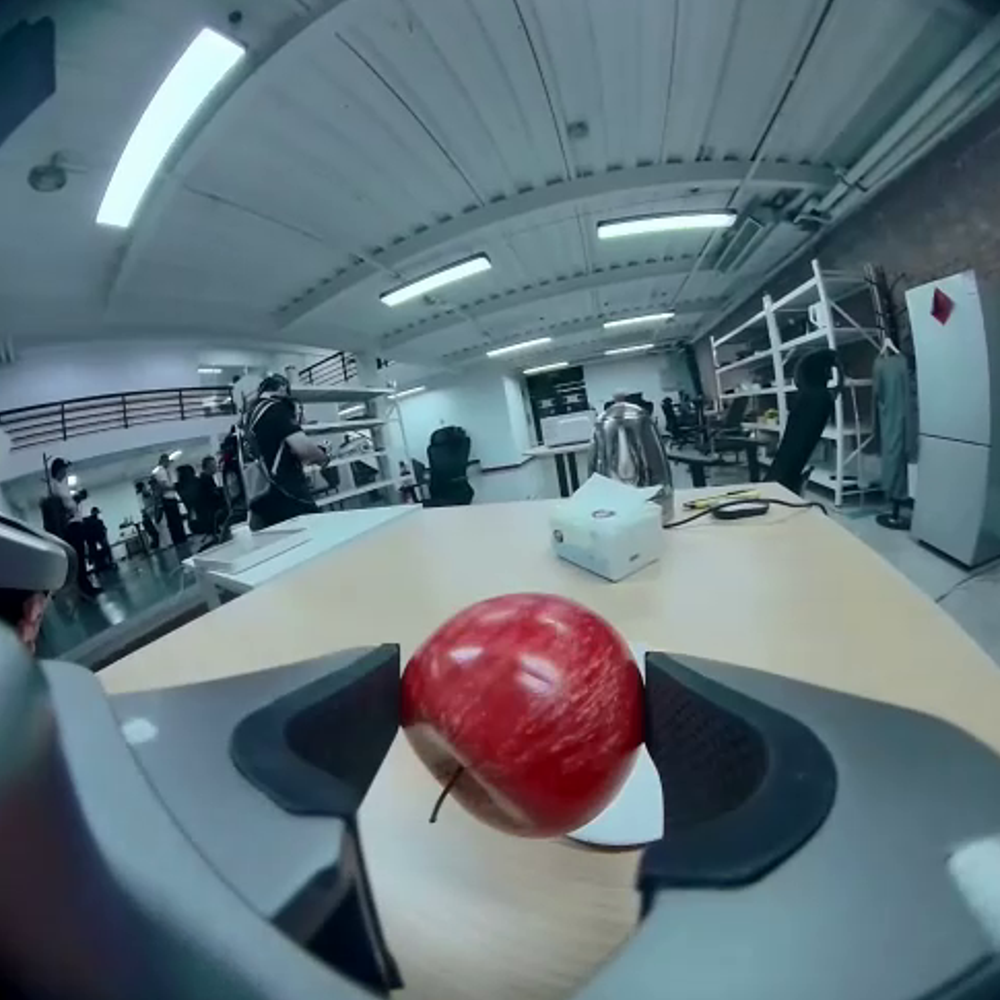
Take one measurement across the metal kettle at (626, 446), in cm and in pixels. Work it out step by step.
True size ~ 16.2 cm
Endpoints: (594, 425), (671, 477)
Size in pixels = sqrt((671 - 594)**2 + (477 - 425)**2) = 93 px
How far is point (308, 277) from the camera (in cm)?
230.0
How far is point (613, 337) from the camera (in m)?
4.756
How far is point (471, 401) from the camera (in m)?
5.320
